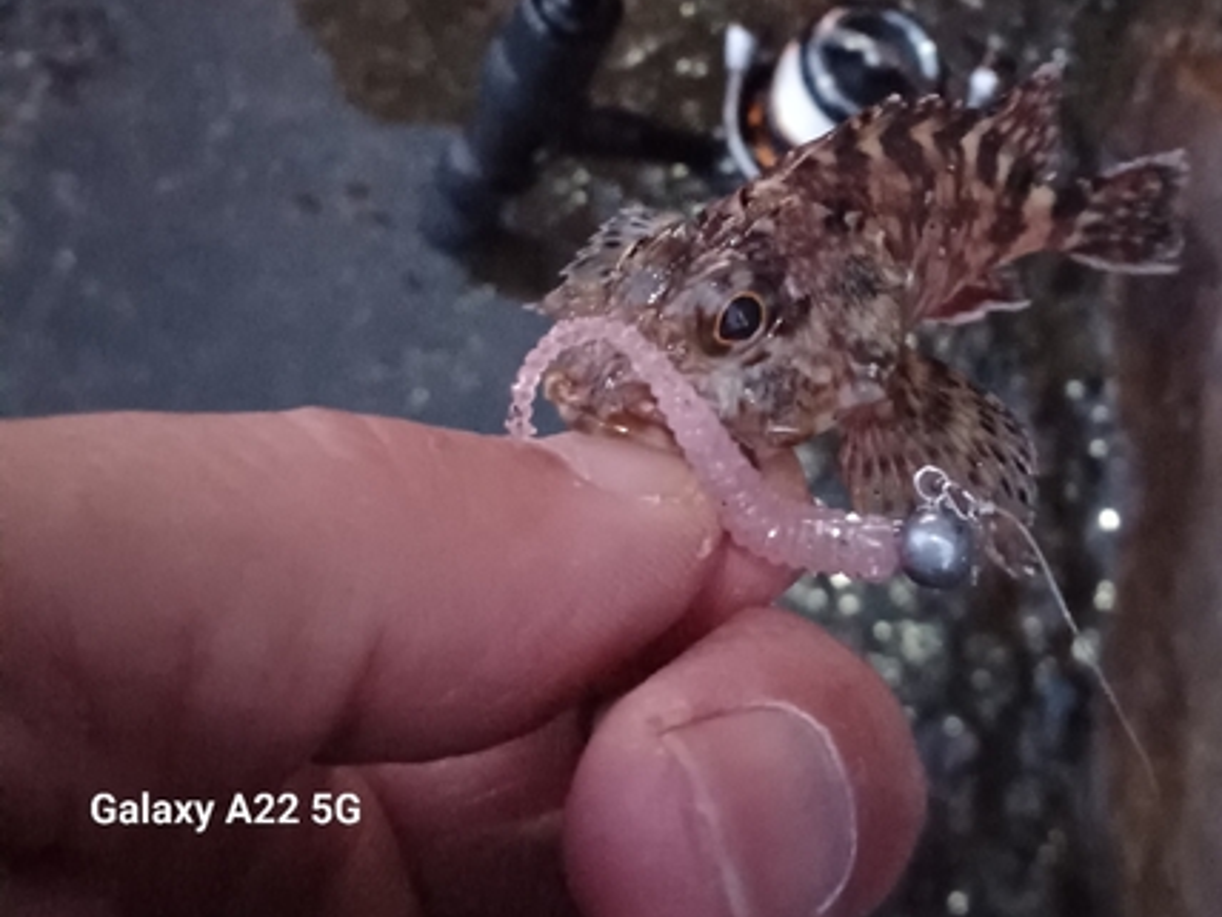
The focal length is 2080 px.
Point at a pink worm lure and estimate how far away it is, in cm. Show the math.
Position in the image: (720, 464)
Edge pixels: (543, 338), (889, 578)
Span in the image = √((889 - 543)² + (578 - 338)²) = 421 px
Real span ≈ 2.8 cm
Distance from the camera = focal length × real span / span in the image = 2080 × 2.8 / 421 = 13.8 cm
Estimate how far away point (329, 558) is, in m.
0.12
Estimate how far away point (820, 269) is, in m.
0.15
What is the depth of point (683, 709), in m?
0.13
